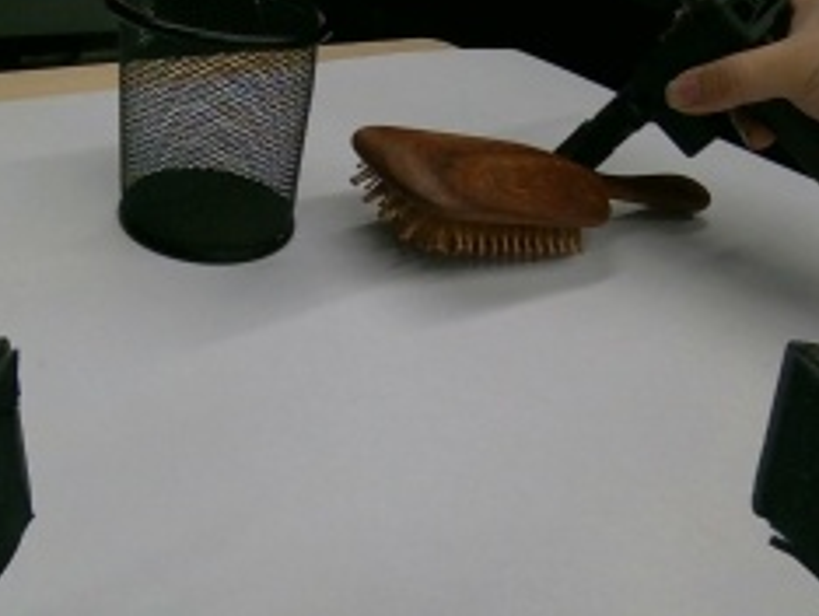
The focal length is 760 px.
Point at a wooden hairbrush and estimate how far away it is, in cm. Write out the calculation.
Pixel: (481, 197)
Opposite edges: (520, 257), (534, 150)
Size in the image = √((534 - 520)² + (257 - 150)²) = 108 px
True size ≈ 5.3 cm
Distance from the camera = focal length · true size / size in the image = 760 · 5.3 / 108 = 37.3 cm
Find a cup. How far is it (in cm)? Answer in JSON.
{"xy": [222, 36], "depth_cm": 27.3}
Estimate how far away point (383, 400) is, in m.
0.28
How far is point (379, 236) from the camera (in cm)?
38.3
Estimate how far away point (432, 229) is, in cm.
35.5
